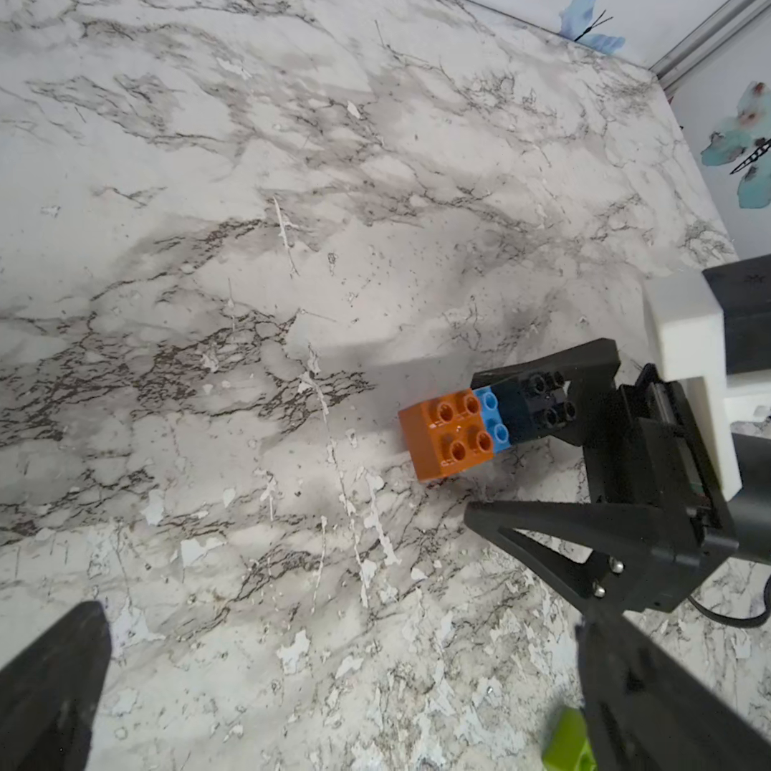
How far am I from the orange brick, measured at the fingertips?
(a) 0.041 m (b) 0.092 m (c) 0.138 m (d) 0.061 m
(c)
